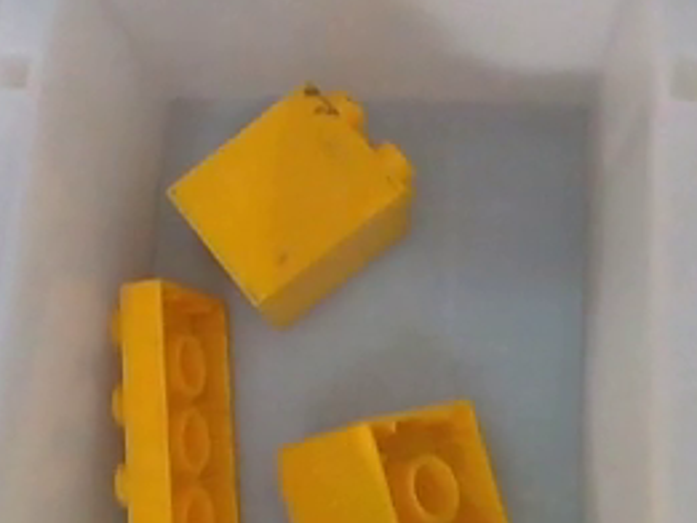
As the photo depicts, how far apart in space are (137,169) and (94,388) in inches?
2.04

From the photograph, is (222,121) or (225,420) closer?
(225,420)

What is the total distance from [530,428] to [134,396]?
8.5 cm

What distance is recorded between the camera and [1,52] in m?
0.18

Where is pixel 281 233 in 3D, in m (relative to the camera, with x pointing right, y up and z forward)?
(-0.014, 0.006, 0.211)

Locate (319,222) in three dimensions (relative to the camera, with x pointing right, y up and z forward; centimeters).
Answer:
(-0.6, 0.8, 21.1)

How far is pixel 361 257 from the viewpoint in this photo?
231 millimetres

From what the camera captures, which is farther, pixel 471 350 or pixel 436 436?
pixel 471 350

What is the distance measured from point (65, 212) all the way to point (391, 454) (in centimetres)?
7.9

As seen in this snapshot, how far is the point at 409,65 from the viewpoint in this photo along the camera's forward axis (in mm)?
225

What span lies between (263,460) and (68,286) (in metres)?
0.07

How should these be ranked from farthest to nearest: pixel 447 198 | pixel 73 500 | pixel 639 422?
pixel 447 198 > pixel 73 500 > pixel 639 422

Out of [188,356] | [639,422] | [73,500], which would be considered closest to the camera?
[639,422]

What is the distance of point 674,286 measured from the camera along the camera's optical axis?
0.519 feet

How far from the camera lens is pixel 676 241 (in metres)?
0.16

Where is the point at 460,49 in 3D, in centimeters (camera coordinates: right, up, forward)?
(2.2, 4.3, 21.5)

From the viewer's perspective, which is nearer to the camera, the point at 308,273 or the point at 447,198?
the point at 308,273

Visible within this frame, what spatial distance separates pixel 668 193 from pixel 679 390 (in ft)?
0.10

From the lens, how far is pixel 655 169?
16.4 centimetres

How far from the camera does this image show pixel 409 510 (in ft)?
0.66

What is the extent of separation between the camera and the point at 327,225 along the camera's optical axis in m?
0.21

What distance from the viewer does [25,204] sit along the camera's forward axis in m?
0.17

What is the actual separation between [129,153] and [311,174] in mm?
41
